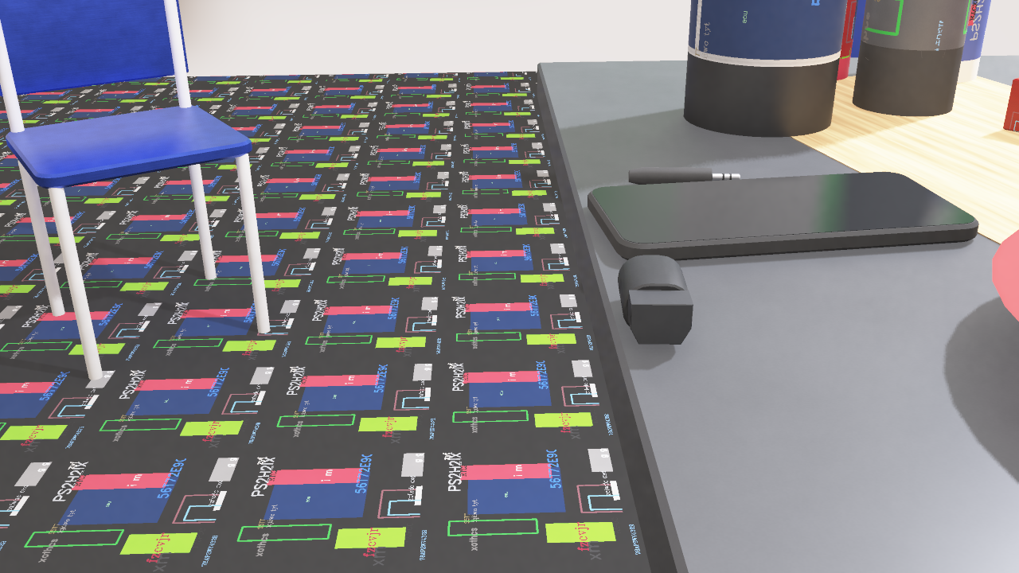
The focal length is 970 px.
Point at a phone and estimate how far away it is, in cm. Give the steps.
Location: (776, 216)
Opposite edges: (600, 225), (956, 206)
Span in the image = sqrt((956 - 600)^2 + (225 - 206)^2) = 357 px
Actual span ≈ 15.7 cm
Depth = focal length * actual span / span in the image = 970 * 15.7 / 357 = 42.7 cm
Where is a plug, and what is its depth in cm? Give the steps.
Location: (655, 300)
Opposite edges: (621, 300), (691, 300)
Span in the image = 691 - 621 = 70 px
Actual span ≈ 2.4 cm
Depth = focal length * actual span / span in the image = 970 * 2.4 / 70 = 33.3 cm
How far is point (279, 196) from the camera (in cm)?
316.8
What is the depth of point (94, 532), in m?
1.612
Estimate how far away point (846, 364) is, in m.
0.312
